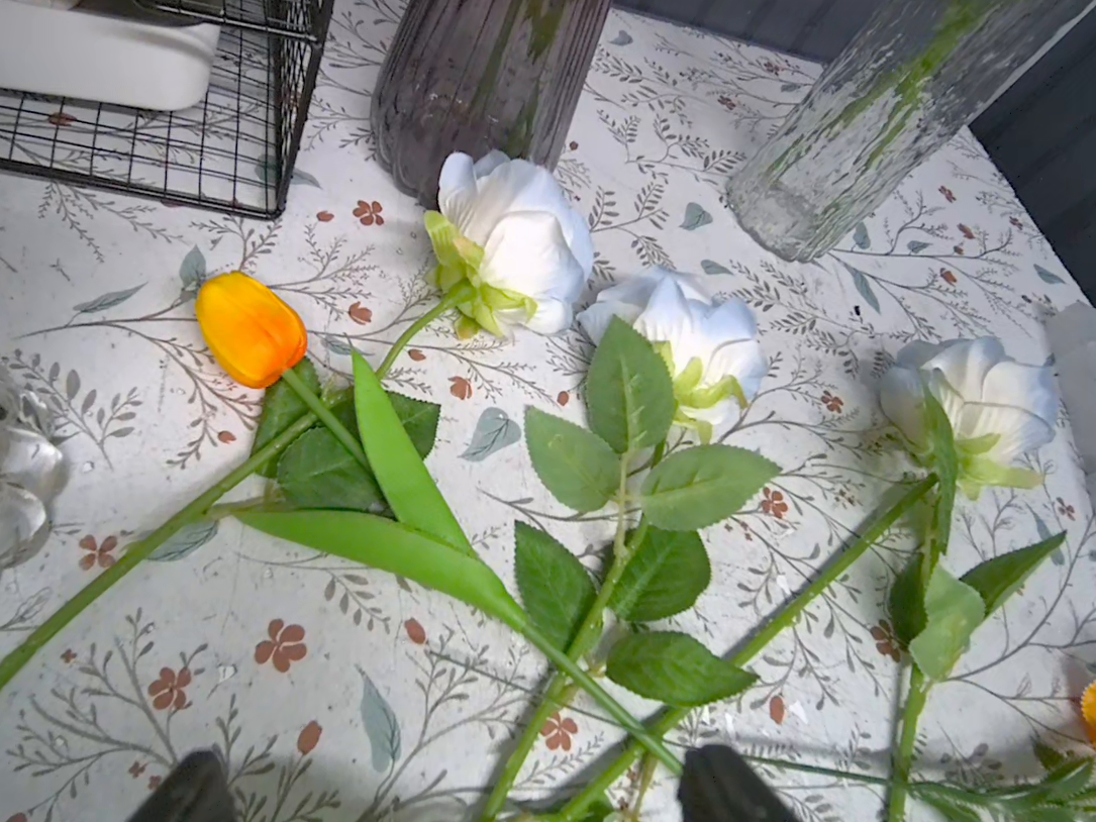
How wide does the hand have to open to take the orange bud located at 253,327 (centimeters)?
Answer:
4.3
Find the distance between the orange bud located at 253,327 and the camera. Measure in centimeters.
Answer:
25.5
